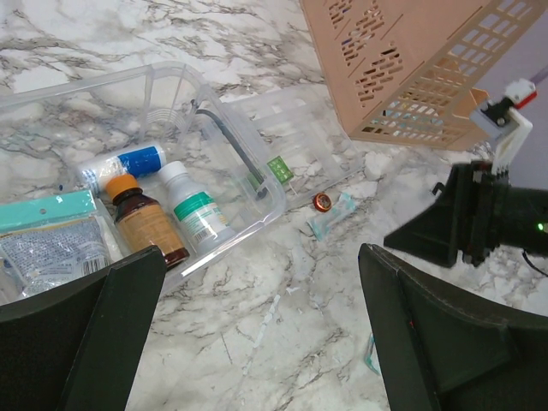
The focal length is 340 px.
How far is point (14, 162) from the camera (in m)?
0.31
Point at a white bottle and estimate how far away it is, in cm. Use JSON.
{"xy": [206, 229], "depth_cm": 32.4}
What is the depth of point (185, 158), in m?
0.40
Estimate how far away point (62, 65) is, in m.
0.37
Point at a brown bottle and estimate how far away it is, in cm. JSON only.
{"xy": [141, 222], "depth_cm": 29.9}
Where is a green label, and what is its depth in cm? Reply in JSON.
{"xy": [199, 200], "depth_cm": 33.0}
